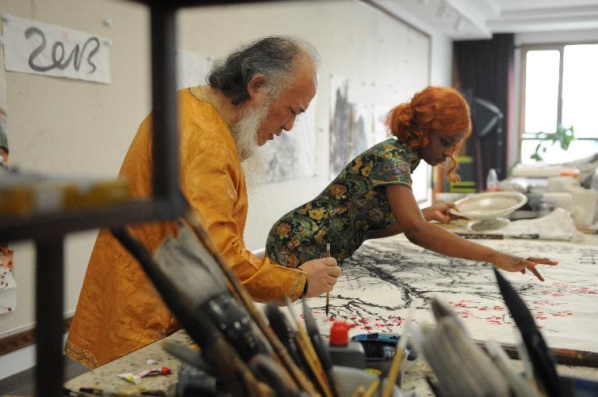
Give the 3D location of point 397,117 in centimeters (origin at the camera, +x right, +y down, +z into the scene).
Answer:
(39, -32, 235)

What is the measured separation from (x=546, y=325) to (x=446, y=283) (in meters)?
0.50

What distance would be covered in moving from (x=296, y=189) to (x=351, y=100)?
4.80 ft

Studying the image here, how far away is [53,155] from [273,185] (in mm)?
2325

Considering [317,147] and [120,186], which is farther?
[317,147]

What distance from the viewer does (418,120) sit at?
230 cm

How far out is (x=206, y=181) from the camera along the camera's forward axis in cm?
140

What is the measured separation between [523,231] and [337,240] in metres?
1.04

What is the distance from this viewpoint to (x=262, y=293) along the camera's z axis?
143cm

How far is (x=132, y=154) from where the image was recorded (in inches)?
61.3

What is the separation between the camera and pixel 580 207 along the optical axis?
3.13 meters

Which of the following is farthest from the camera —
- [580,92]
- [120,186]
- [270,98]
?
[580,92]

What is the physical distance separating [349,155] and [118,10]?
11.9 feet

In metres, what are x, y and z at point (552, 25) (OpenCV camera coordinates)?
(4.18, -2.85, 9.69)

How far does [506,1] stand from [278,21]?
197 inches

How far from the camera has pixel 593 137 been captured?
1023 cm

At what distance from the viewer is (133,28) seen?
340 cm

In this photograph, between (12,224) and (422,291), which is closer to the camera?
(12,224)

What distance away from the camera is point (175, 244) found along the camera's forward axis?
695 mm

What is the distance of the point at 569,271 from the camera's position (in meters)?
2.08

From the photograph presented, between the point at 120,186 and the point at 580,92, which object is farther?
the point at 580,92

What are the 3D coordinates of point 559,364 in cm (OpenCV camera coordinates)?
(56, 36, 126)

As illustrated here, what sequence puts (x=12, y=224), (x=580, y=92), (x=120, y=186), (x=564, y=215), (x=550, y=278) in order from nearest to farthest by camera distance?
(x=12, y=224)
(x=120, y=186)
(x=550, y=278)
(x=564, y=215)
(x=580, y=92)
